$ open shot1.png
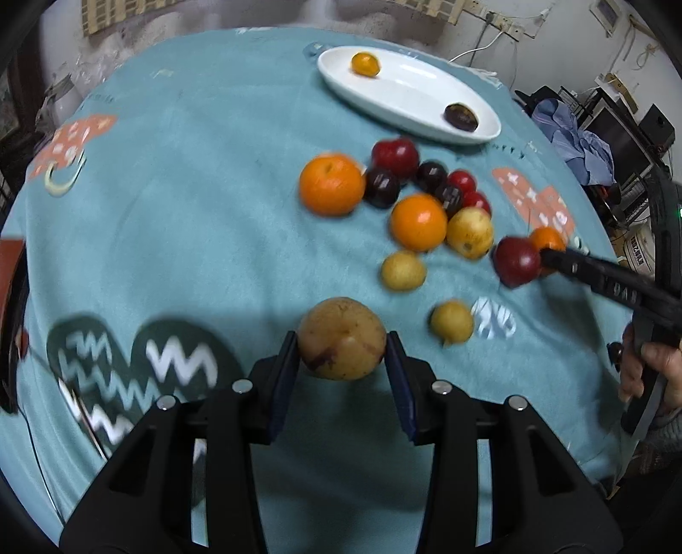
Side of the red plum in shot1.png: right.
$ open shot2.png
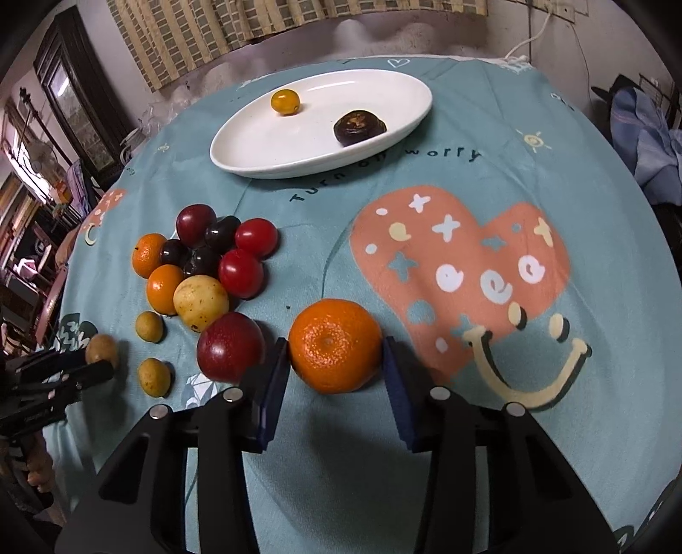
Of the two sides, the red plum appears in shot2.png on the left.
